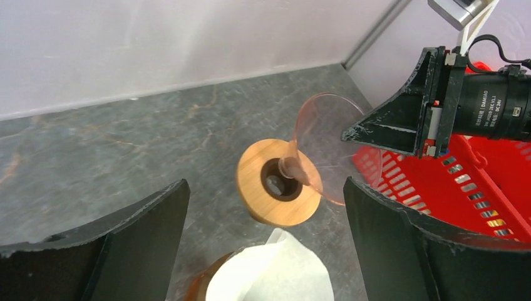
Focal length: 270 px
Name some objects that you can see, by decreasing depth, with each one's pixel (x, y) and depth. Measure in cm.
- red plastic basket: [477, 186], 40.5 cm
- round wooden container: [296, 202], 34.7 cm
- white paper coffee filter: [282, 268], 22.3 cm

